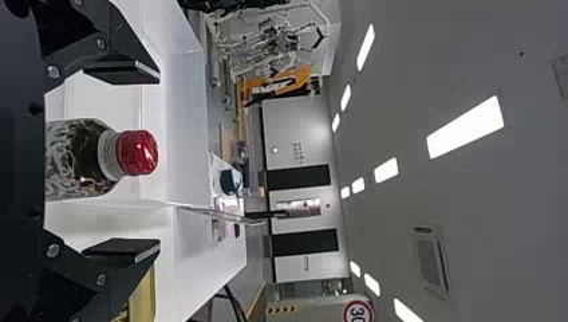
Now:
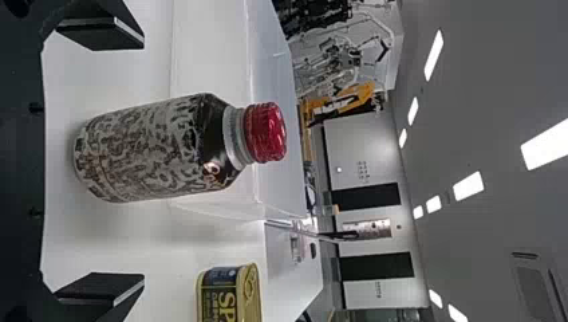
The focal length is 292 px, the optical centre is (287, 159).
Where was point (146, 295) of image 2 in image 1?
hidden
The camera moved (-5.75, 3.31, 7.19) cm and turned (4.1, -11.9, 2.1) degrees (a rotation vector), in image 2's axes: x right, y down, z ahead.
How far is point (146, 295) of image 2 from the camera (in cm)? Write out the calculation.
Same point in image 1: hidden, so can't triangulate
Depth by eye ≈ 22.9 cm
